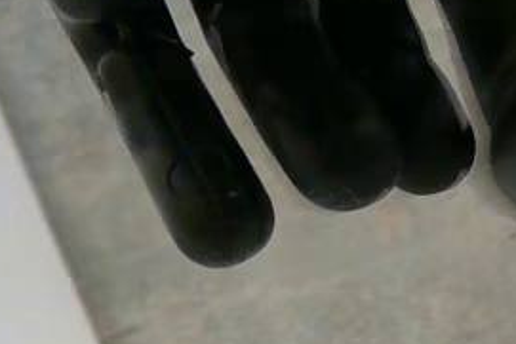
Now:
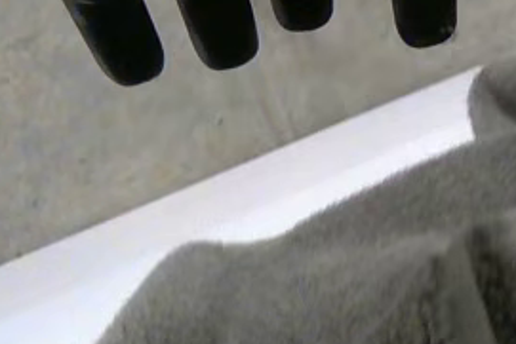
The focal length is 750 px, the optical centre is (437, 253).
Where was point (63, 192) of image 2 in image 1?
out of view
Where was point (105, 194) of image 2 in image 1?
out of view
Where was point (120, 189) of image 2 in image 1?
out of view
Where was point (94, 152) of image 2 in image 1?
out of view
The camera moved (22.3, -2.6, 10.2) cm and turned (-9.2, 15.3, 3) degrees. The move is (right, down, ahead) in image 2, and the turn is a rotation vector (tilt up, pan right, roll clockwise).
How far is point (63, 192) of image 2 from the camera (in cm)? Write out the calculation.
Same point in image 1: out of view, so can't triangulate
Depth ≈ 57.4 cm
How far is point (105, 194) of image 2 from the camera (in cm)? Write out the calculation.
Same point in image 1: out of view, so can't triangulate
Depth ≈ 58.6 cm
